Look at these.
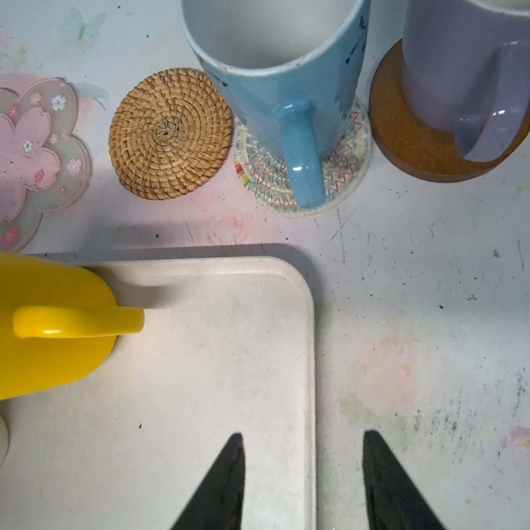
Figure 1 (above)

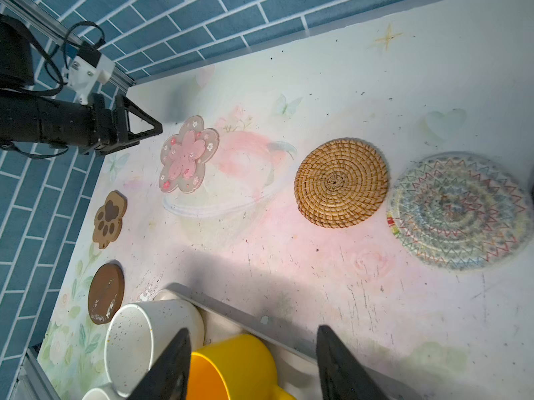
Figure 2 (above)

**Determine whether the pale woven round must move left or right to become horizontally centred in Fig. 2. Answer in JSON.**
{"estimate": "left"}

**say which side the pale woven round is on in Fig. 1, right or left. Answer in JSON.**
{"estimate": "left"}

